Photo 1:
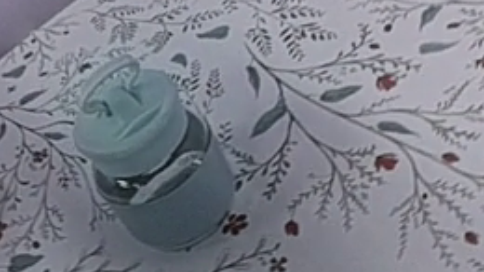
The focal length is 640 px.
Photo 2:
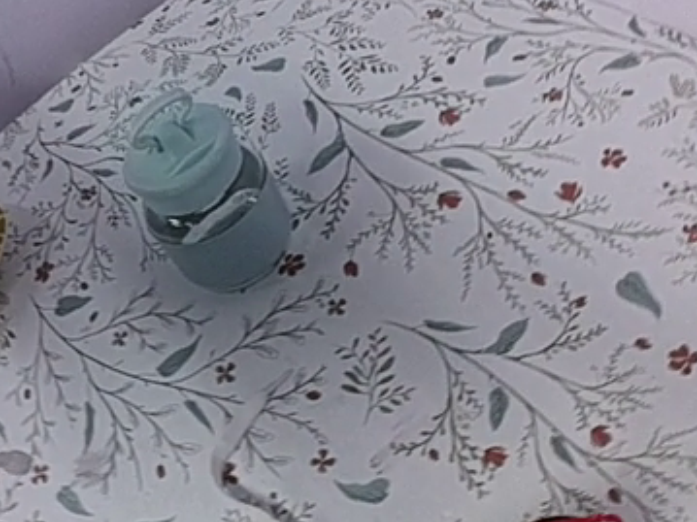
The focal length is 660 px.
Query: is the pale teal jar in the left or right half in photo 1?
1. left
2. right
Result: 1
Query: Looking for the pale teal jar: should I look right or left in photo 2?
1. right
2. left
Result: 2
